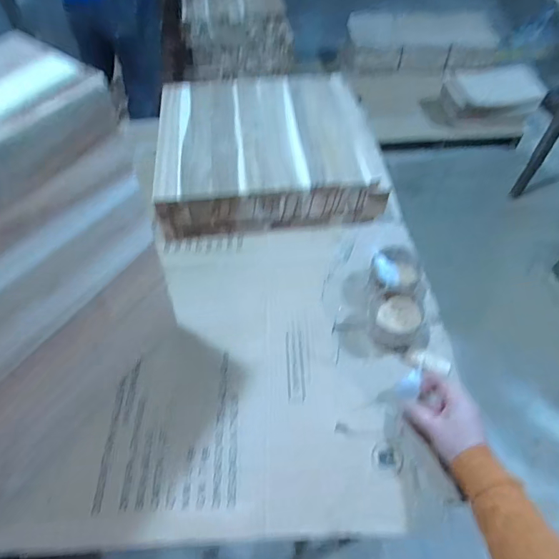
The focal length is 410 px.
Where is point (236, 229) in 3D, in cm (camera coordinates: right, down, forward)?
(-7.9, -9.2, 75.4)

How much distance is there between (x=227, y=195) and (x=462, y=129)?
6.125ft

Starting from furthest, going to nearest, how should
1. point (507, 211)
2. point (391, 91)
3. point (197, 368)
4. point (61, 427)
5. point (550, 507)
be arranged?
point (391, 91) → point (507, 211) → point (550, 507) → point (197, 368) → point (61, 427)

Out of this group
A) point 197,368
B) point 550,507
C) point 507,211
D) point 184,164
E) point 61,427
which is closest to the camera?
point 61,427

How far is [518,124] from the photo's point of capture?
6.686 feet

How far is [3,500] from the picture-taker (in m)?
0.472

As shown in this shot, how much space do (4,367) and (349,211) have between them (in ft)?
1.911

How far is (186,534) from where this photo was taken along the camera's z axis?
0.482 m

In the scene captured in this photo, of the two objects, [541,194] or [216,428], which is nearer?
[216,428]

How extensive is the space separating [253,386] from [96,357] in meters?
0.213

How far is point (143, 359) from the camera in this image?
600 millimetres

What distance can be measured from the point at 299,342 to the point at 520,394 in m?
1.153

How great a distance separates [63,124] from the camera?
30.3cm

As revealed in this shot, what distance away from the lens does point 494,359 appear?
149.1 cm

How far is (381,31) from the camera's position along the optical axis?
7.745ft

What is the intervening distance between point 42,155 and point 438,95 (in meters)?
2.222

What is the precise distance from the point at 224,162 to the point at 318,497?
0.553 m

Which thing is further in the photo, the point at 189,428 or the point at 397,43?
the point at 397,43

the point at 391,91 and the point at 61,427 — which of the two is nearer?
the point at 61,427

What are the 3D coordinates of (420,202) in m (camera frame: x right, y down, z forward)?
(0.700, -0.381, 2.016)

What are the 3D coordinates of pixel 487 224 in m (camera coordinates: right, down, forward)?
(0.972, -0.255, 1.897)

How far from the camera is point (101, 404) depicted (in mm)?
554

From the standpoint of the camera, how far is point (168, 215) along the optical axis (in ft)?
2.308
